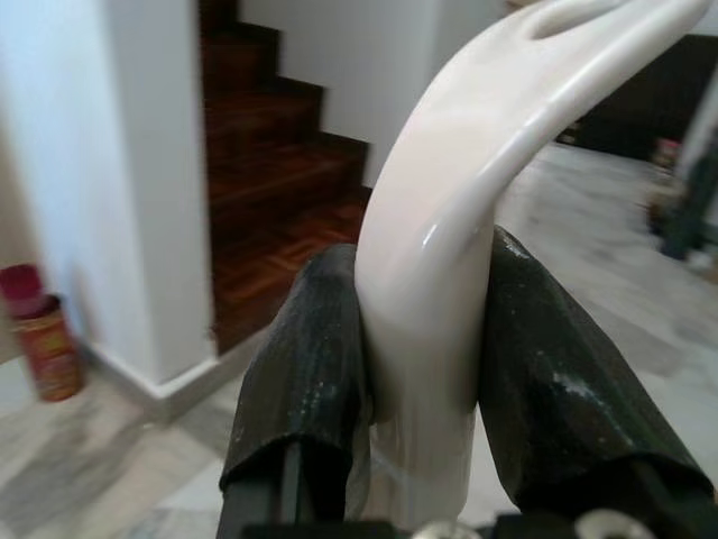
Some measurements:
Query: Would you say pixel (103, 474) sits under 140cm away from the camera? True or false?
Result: True
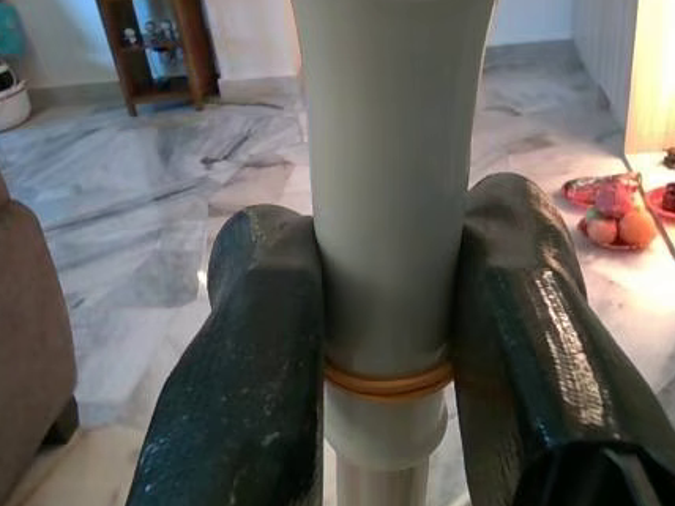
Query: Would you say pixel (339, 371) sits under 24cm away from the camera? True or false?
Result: True
